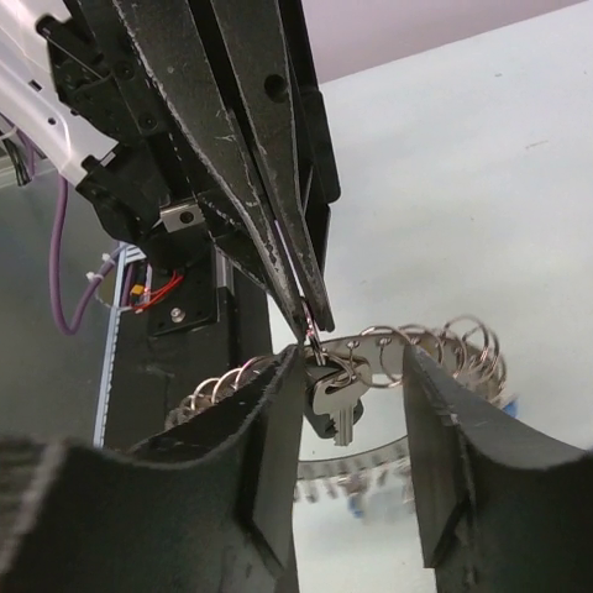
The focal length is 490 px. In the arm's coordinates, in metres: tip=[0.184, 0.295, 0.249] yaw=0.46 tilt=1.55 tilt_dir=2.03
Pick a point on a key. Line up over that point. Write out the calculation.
Key: pixel (334, 400)
Where the gripper would land: (424, 529)
Offset right in the picture ≈ -0.014 m
Offset up in the picture ≈ 0.001 m
Picture right, in the arm's axes = (cos(yaw), sin(yaw)) = (cos(0.46), sin(0.46)) = (0.896, 0.444)
Picture up, in the arm's axes = (-sin(yaw), cos(yaw)) = (-0.444, 0.896)
Move = offset right × picture right + offset up × picture up = -0.014 × (0.896, 0.444) + 0.001 × (-0.444, 0.896) = (-0.013, -0.005) m
Target = tip + move = (0.184, 0.295) + (-0.013, -0.005) = (0.171, 0.290) m
Length of the move = √((-0.013)² + (-0.005)²) = 0.014 m
Lined up before the move (within 0.02 m)? 0.014 < 0.02, so yes
